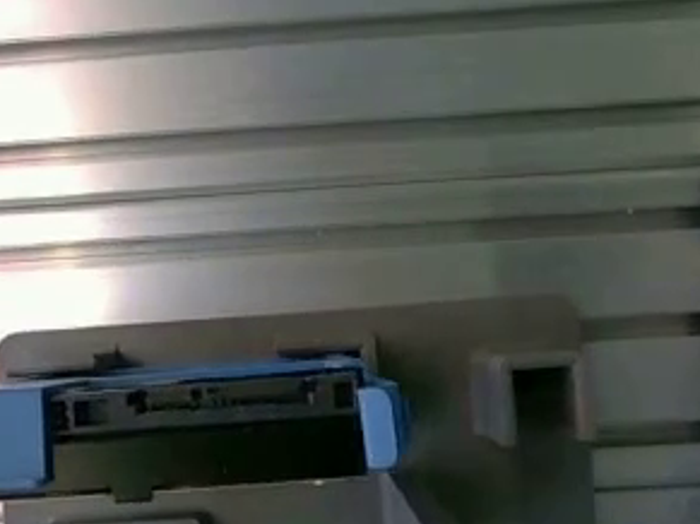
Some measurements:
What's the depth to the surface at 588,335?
The camera is 36.4 cm from the surface at 588,335.
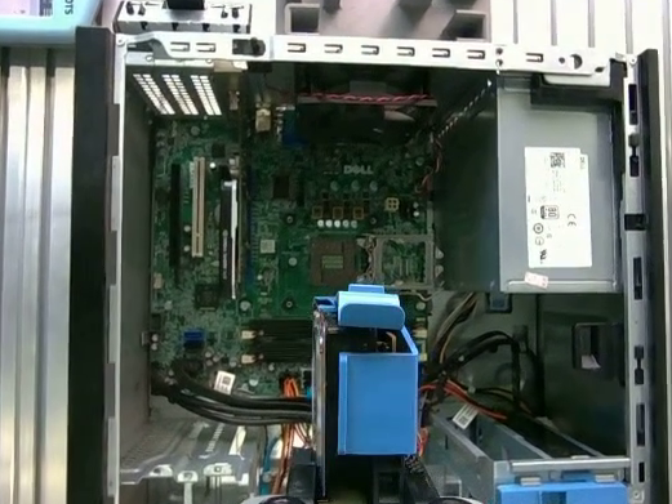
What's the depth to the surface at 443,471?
The camera is 39.9 cm from the surface at 443,471.
